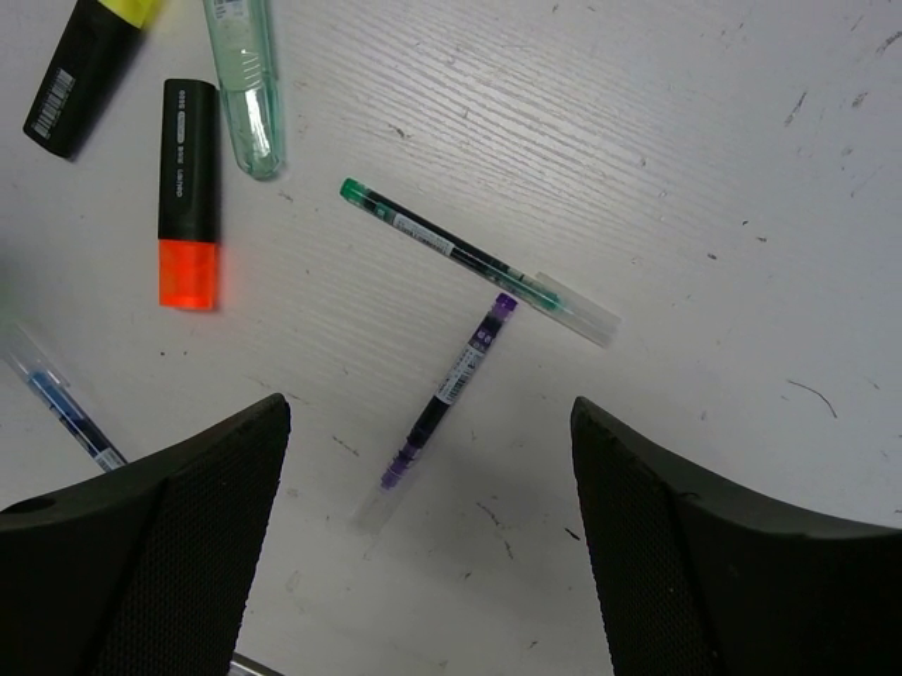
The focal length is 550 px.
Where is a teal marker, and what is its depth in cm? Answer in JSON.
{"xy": [243, 85], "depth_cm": 24.6}
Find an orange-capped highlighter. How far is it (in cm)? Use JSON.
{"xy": [190, 190], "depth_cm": 25.4}
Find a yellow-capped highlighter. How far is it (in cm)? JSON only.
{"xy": [85, 72], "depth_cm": 25.1}
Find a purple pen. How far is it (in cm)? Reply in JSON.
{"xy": [451, 387], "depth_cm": 26.2}
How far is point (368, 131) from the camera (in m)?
0.253
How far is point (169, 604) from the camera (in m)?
0.088
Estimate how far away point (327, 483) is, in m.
0.287
